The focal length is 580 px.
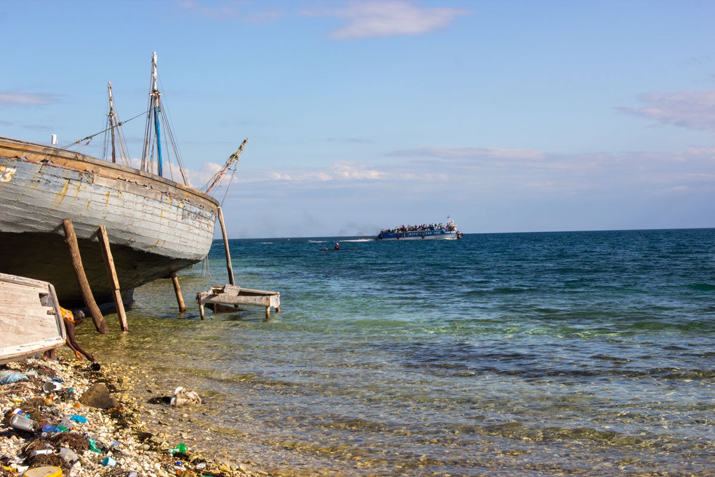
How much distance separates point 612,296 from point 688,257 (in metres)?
32.8

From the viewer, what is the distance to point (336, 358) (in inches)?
491

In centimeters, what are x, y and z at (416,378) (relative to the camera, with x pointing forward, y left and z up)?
(1076, -109, -259)

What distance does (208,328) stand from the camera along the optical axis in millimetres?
16625

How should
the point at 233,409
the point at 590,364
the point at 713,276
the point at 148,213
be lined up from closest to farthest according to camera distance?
the point at 233,409, the point at 590,364, the point at 148,213, the point at 713,276

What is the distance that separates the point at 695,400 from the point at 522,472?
14.4ft

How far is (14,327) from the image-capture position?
28.5 feet

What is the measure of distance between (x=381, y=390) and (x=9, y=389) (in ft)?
18.2

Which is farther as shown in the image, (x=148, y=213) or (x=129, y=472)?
(x=148, y=213)

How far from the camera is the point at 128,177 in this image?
14422mm

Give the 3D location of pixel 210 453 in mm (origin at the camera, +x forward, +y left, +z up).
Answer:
(6762, 1714, -2507)

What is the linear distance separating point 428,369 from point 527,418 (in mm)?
3345

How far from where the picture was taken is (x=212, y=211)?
20109 mm

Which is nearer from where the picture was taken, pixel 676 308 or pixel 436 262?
pixel 676 308

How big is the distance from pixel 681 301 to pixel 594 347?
36.9 ft

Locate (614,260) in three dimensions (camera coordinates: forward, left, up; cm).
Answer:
(5034, -2234, -194)

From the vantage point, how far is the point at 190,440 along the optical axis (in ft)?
23.4

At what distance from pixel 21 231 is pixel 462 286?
21.9 meters

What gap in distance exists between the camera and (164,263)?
17297mm

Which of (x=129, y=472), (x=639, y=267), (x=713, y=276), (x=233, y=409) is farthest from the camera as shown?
(x=639, y=267)

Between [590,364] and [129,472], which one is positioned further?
[590,364]

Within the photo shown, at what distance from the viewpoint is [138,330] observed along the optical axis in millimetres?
15961

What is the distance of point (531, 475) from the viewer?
6.41m
